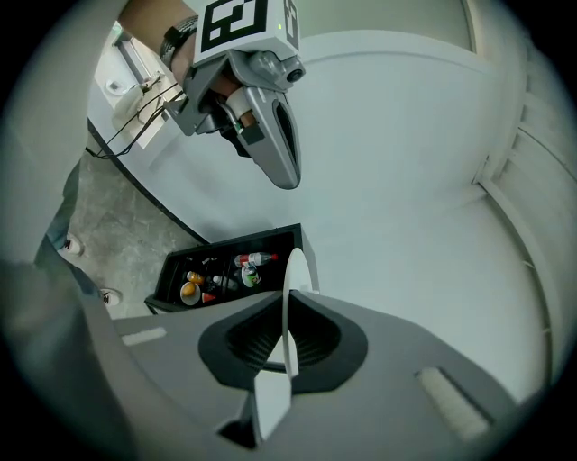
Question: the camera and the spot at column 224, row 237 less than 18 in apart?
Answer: no

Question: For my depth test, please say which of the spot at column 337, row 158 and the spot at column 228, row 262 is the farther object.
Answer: spot at column 228, row 262

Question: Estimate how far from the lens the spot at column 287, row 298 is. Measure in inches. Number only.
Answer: 4.1

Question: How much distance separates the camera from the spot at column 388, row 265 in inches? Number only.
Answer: 27.2

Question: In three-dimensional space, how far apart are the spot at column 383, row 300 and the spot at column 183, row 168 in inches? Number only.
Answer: 52.8

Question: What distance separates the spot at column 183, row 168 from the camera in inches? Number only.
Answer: 24.9

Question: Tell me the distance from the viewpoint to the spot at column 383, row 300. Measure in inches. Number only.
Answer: 23.6

